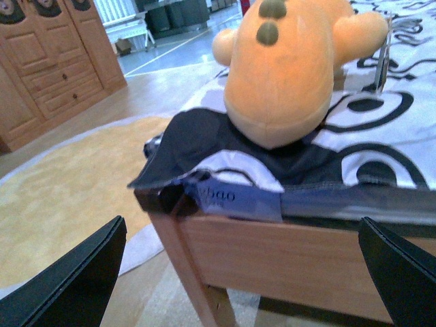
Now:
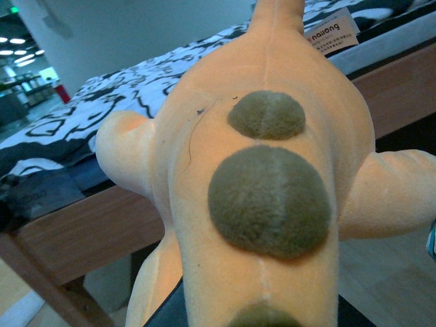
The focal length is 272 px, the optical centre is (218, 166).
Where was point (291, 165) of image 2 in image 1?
moved
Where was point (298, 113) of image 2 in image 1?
moved
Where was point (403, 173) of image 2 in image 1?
moved
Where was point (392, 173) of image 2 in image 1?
moved
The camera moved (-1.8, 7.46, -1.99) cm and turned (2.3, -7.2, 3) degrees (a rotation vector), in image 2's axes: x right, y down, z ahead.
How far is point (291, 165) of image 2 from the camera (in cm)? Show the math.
In image 1: it moved, so can't triangulate
Depth by eye: about 6.1 cm
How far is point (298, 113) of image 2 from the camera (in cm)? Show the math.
In image 1: it moved, so can't triangulate
Depth by eye: about 6.7 cm
